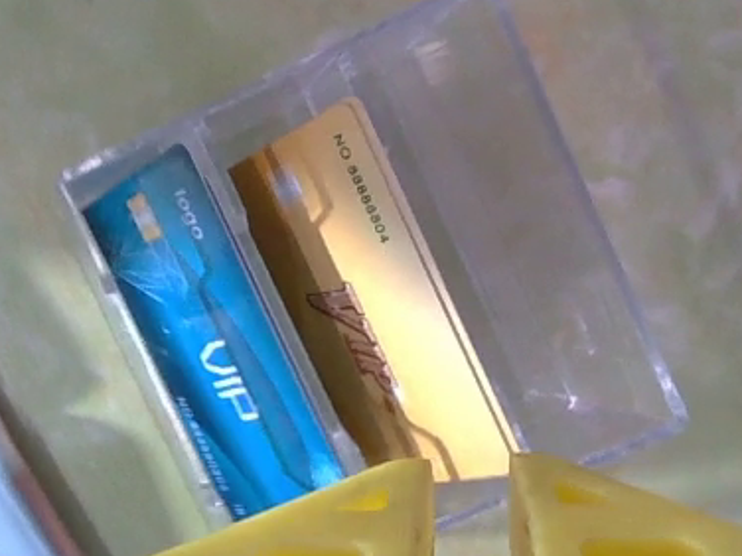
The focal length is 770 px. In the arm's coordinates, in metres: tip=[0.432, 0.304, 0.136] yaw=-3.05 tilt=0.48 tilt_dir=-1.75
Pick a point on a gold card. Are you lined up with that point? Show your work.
Gold card: pixel (340, 241)
Spot straight below the gripper: (423, 372)
Gap right in the image ≈ -0.017 m
Gap up in the image ≈ 0.029 m
Image right, in the arm's axes = (cos(yaw), sin(yaw)) = (cos(-3.05), sin(-3.05)) = (-0.996, -0.091)
Image up, in the arm's axes = (-sin(yaw), cos(yaw)) = (0.091, -0.996)
Move = gap right · image right + gap up · image up = -0.017 · (-0.996, -0.091) + 0.029 · (0.091, -0.996) = (0.020, -0.027) m
Goal = tip + move = (0.432, 0.304) + (0.020, -0.027) = (0.452, 0.277) m
Distance to move = √(0.020² + (-0.027)²) = 0.034 m
Lined up (within 0.02 m)? 0.034 ≥ 0.02, so no
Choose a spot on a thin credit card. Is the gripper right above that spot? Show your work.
Thin credit card: pixel (196, 304)
Spot straight below the gripper: (423, 372)
Gap right in the image ≈ -0.052 m
Gap up in the image ≈ 0.015 m
Image right, in the arm's axes = (cos(yaw), sin(yaw)) = (cos(-3.05), sin(-3.05)) = (-0.996, -0.091)
Image up, in the arm's axes = (-sin(yaw), cos(yaw)) = (0.091, -0.996)
Move = gap right · image right + gap up · image up = -0.052 · (-0.996, -0.091) + 0.015 · (0.091, -0.996) = (0.053, -0.010) m
Goal = tip + move = (0.432, 0.304) + (0.053, -0.010) = (0.485, 0.294) m
Distance to move = √(0.053² + (-0.010)²) = 0.054 m
Lined up (within 0.02 m)? 0.054 ≥ 0.02, so no
